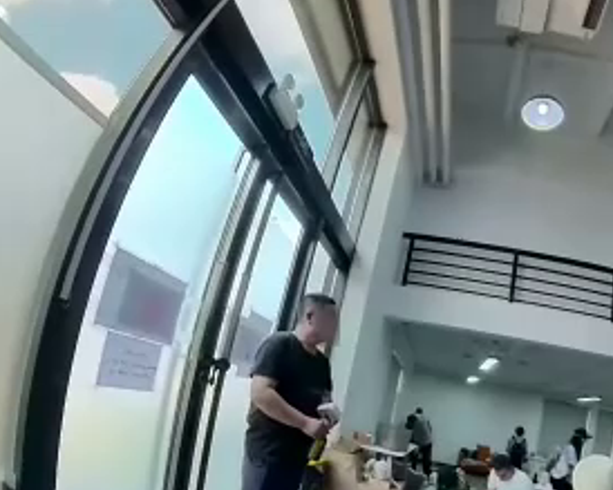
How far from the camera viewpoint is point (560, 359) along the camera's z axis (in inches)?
145.54

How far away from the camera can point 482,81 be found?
179.34 inches

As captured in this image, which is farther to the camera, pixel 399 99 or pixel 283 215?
pixel 399 99

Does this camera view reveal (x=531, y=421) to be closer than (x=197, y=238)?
No

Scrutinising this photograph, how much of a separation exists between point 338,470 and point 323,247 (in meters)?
2.01

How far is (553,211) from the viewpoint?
170.30 inches

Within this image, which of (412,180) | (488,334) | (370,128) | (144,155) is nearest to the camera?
(144,155)

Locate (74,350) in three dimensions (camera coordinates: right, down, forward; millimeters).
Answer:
(-821, 303, 1085)

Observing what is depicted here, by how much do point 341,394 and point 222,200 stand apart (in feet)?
7.00

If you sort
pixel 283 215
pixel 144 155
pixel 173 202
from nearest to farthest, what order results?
pixel 144 155, pixel 173 202, pixel 283 215

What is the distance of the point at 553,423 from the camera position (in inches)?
182.07

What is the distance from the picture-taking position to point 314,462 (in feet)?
7.64

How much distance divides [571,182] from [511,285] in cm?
210.5

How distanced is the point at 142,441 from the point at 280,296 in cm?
138.5

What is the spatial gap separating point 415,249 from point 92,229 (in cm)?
416.5

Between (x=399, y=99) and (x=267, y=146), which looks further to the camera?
(x=399, y=99)

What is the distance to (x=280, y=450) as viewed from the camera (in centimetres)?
130.6

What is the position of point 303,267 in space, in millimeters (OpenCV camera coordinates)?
(-28, 168, 2670)

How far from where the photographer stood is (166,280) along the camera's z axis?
154.8 centimetres

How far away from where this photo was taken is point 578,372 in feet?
12.53

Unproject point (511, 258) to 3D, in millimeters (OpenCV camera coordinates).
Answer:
(2784, 37, 4213)

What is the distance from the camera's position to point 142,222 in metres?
1.43

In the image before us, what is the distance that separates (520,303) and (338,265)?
99.23 inches
